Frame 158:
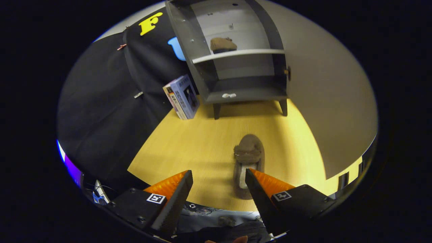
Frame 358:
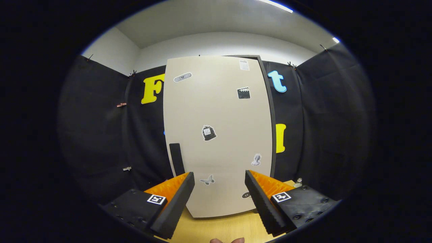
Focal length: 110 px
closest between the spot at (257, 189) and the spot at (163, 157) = the spot at (257, 189)
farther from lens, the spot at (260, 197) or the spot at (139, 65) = the spot at (139, 65)
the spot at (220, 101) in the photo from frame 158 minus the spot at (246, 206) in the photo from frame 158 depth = 8 in
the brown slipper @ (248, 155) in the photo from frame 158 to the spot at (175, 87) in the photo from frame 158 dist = 17 in
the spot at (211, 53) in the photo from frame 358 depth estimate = 34 in
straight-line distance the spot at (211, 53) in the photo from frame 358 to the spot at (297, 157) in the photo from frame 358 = 58 in
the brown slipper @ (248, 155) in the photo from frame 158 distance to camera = 11 in
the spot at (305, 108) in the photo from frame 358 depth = 31 in
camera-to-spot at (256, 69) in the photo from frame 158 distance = 21 in
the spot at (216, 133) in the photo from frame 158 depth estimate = 17 in
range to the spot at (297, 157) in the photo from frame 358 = 34 in
